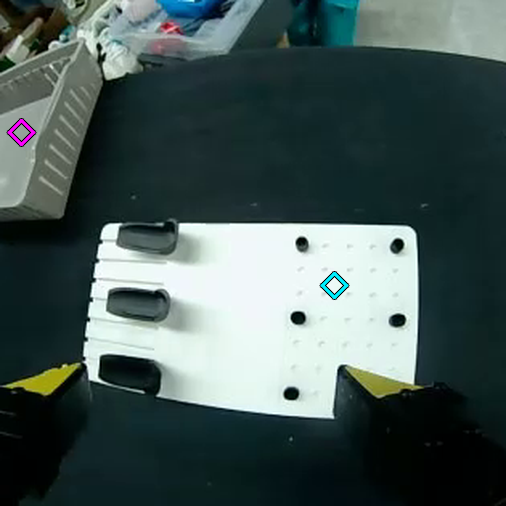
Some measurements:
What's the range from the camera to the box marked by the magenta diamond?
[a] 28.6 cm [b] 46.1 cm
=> b
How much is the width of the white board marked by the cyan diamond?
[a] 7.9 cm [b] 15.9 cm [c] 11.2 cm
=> b
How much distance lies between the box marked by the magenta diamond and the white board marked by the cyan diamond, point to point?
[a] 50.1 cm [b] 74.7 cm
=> a
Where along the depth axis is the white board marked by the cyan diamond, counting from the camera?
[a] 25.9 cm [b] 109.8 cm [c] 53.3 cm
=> a
